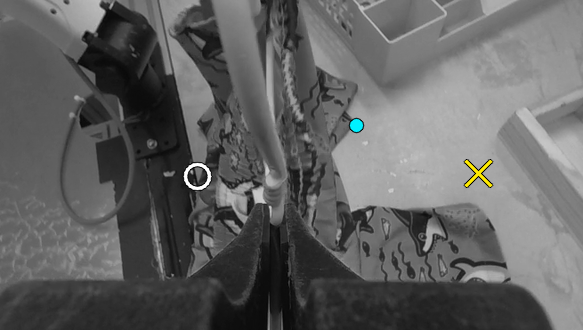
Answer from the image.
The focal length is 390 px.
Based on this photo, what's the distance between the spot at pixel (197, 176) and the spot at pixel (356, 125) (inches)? Roughly 8.7in.
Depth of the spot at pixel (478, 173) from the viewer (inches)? Roughly 18.8in.
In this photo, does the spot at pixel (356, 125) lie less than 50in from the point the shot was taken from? Yes.
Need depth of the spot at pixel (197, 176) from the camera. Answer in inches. Roughly 20.1in.
